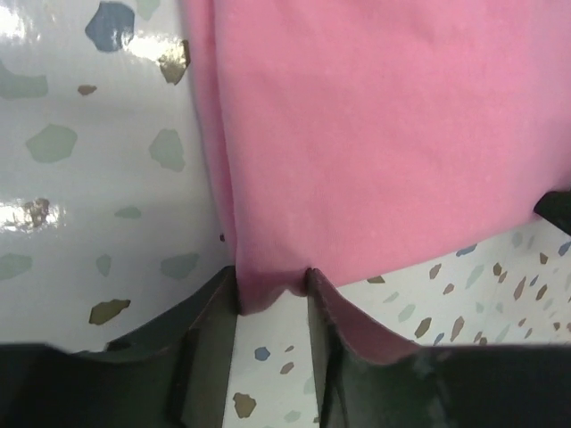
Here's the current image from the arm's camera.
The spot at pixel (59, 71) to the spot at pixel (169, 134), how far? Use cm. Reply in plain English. Measured point to point, the spot at pixel (59, 71) and the spot at pixel (169, 134) are 3.6 centimeters apart.
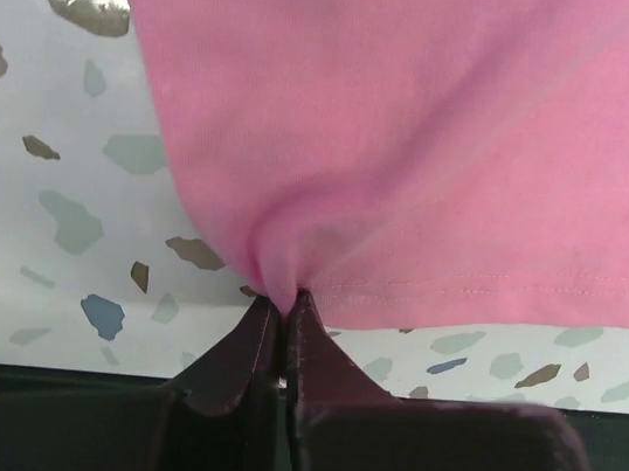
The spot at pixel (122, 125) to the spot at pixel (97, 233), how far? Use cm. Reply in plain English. Measured point to point, the spot at pixel (122, 125) and the spot at pixel (97, 233) are 3.5 centimeters apart.
